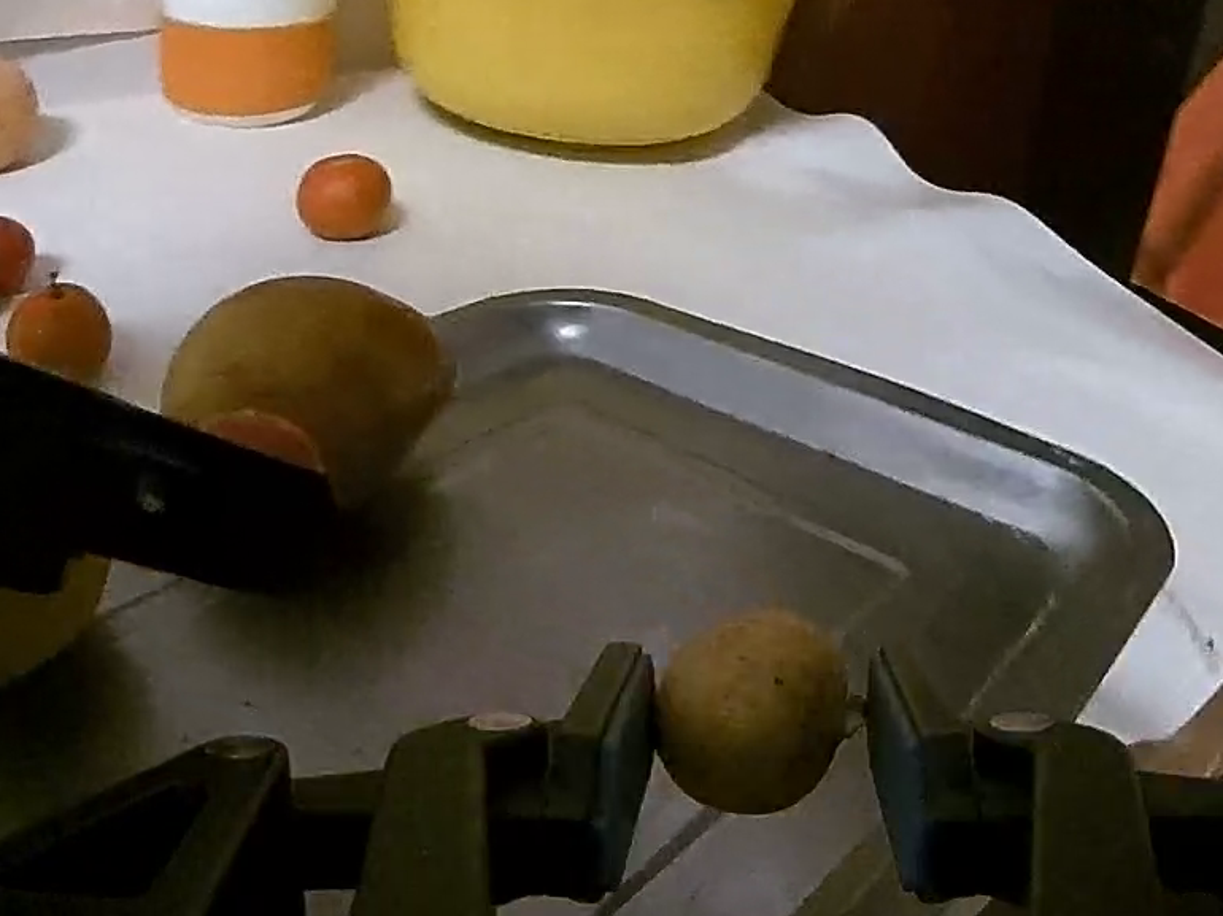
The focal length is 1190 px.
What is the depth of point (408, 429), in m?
0.246
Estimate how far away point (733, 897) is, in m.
0.174
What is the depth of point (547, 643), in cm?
22.6
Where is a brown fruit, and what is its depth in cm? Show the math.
Location: (752, 710)
Edges: (749, 611), (763, 815)
Apparent size = sqrt((763 - 749)^2 + (815 - 611)^2) = 204 px
True size: about 2.3 cm
Distance = focal length * true size / apparent size = 1190 * 2.3 / 204 = 13.4 cm
